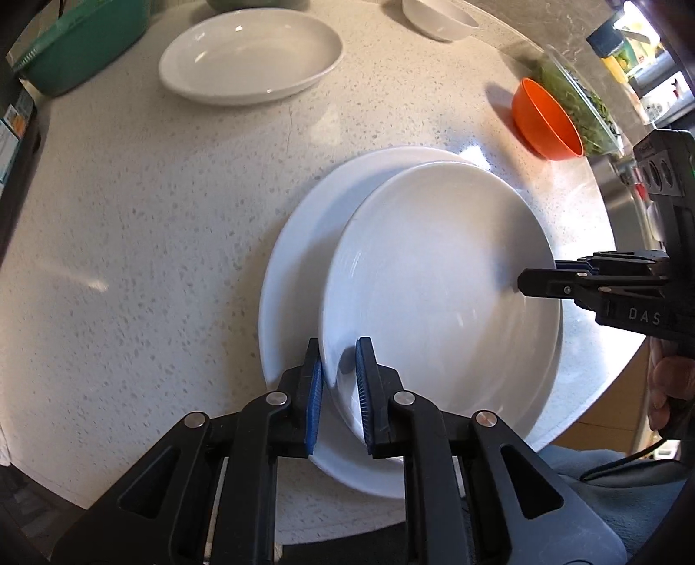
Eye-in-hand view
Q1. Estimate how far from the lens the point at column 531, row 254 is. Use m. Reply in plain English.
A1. It's 0.164 m away.

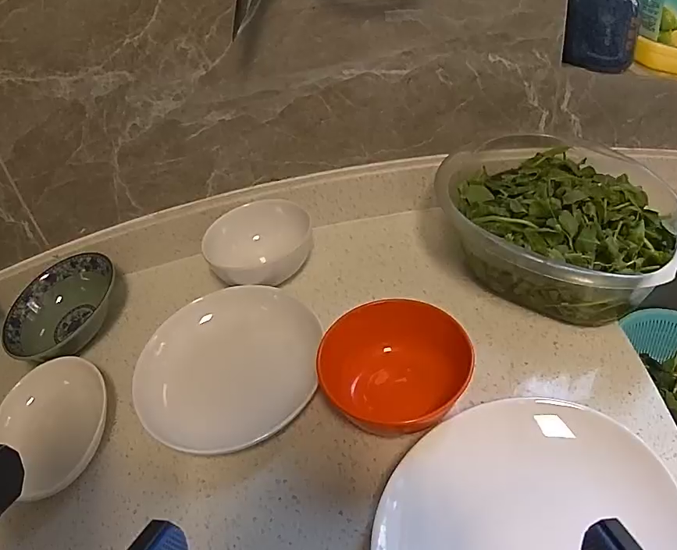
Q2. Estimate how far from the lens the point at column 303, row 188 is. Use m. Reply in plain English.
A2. It's 0.488 m away.

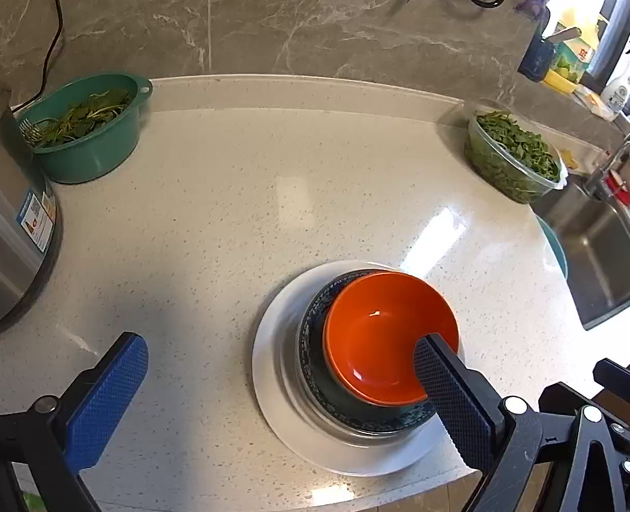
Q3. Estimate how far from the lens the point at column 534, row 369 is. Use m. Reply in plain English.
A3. It's 0.293 m away.

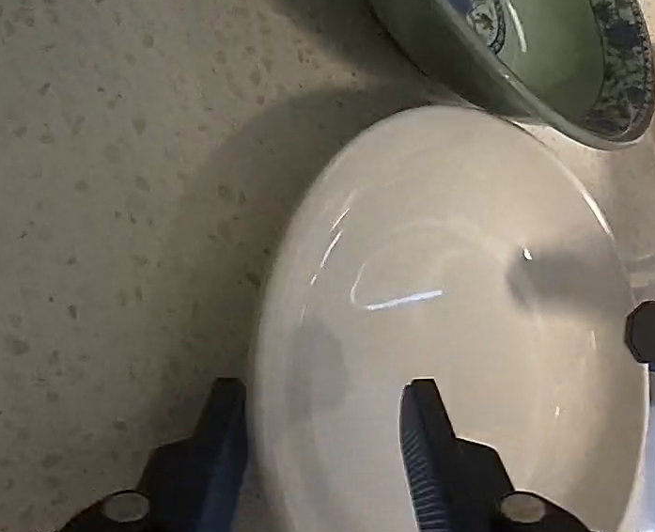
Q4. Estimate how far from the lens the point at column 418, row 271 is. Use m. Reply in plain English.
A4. It's 0.167 m away.

